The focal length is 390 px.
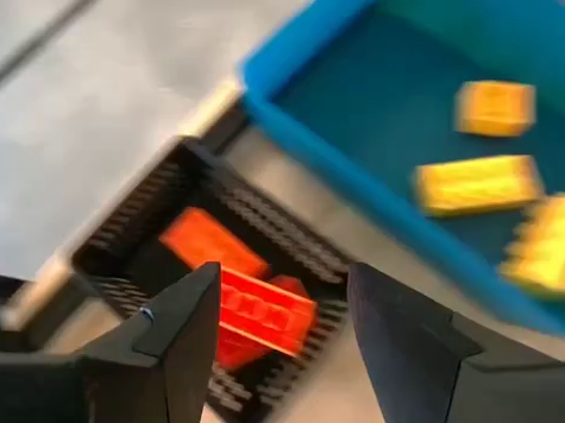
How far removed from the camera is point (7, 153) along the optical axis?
123.8 centimetres

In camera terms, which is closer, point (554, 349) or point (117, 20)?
point (554, 349)

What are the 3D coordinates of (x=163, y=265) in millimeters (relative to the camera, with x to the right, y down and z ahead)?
(-87, 39, 275)

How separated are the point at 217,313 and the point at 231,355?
0.154 m

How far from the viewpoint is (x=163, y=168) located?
0.253m

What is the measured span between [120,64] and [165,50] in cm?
17.1

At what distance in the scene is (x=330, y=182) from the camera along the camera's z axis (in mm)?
279

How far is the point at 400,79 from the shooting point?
320 millimetres

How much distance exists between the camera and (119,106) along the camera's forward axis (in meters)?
1.289

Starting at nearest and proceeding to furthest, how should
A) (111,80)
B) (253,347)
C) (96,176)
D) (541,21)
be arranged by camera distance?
(253,347)
(541,21)
(96,176)
(111,80)

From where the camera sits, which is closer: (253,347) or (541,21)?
(253,347)

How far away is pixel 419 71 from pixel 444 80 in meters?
0.021

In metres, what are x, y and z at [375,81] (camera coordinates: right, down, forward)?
(0.075, -0.106, 0.320)

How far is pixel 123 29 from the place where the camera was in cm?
140.1

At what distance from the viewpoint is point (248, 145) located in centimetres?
30.7

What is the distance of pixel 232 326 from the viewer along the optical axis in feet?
0.722

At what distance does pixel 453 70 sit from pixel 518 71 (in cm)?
4.7

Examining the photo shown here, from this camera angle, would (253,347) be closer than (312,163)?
Yes

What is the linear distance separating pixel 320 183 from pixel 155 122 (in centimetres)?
110.4

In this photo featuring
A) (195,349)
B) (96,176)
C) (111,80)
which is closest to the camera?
(195,349)

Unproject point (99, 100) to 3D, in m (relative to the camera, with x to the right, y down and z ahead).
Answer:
(-0.638, -0.387, 1.298)

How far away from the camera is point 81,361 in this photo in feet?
0.117

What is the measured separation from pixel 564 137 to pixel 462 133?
0.241 feet
